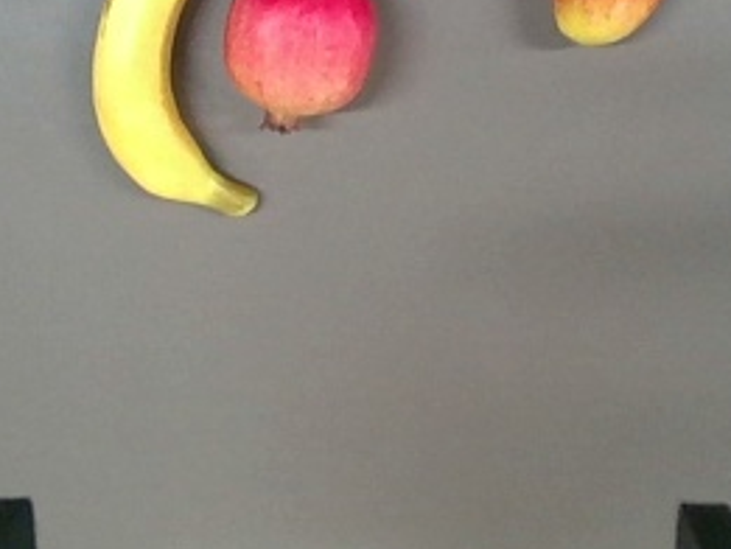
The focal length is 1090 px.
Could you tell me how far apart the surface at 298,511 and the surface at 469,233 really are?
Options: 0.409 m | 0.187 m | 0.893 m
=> 0.187 m
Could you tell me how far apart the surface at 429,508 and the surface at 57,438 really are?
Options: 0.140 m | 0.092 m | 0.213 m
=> 0.213 m
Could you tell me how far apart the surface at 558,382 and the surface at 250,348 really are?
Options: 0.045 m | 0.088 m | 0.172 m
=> 0.172 m
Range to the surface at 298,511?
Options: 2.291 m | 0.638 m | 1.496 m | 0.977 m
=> 0.638 m
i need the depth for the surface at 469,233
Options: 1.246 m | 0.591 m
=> 0.591 m
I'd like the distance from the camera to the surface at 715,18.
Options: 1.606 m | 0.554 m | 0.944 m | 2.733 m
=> 0.554 m
